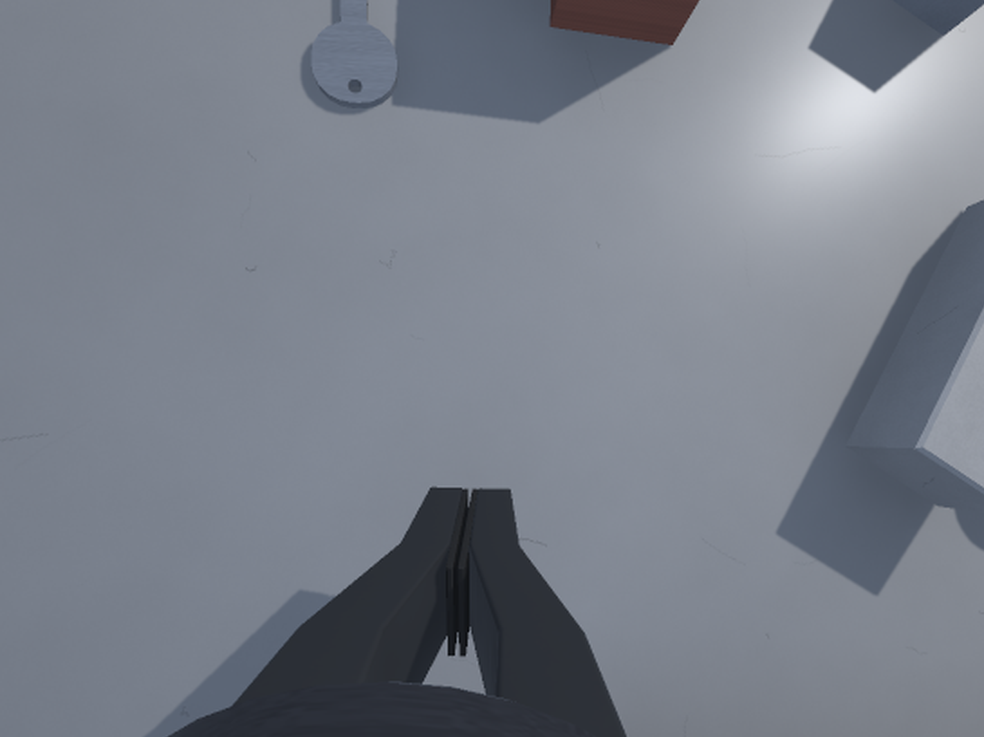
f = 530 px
Looking through the wrist camera, the vertical separation between the gripper's forward line and the key is 115 mm up.
Measured at the fingertips, my distance to the point at (289, 410) is 62 mm.
The image puts the key at a depth of 151 mm.
With respect to the gripper tips, the lateral displacement of the key is 35 mm left.
The TCP must translate sideways to align with the point at (865, 501), by 123 mm right.
